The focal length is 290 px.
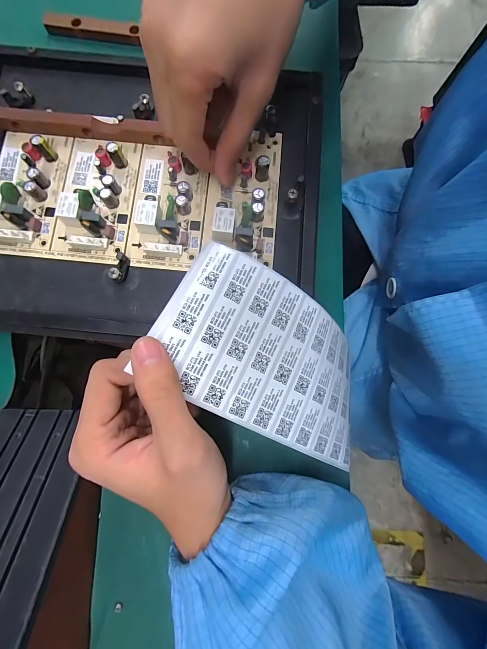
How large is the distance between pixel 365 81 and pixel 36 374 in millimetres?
1436

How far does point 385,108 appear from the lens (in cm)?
109.1

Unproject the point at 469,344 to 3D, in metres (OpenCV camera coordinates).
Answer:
(0.144, 0.012, 0.197)

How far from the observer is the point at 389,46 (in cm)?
106.8

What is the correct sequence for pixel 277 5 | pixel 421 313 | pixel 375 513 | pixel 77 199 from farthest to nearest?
pixel 375 513
pixel 421 313
pixel 77 199
pixel 277 5

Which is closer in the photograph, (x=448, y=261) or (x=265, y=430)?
(x=265, y=430)

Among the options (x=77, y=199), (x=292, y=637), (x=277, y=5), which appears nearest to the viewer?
(x=277, y=5)

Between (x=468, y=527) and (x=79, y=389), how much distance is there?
0.284 metres

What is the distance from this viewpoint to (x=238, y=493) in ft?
0.617

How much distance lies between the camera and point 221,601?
14.6 centimetres

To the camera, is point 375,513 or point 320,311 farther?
point 375,513

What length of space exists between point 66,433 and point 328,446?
0.607ft

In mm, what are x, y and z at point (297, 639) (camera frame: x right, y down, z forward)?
(29, 175, 175)

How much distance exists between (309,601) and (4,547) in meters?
0.181

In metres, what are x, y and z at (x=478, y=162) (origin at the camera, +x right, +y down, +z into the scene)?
(0.163, -0.114, 0.209)

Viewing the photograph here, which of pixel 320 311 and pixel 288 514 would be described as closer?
pixel 288 514

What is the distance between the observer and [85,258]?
21.1cm

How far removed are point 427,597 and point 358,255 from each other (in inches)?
13.30

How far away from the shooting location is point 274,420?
0.630ft

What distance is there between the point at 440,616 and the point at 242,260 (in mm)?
311

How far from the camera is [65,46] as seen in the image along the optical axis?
25.8 cm

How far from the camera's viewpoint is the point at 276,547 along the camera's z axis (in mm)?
156

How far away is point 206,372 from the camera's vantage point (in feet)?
0.564
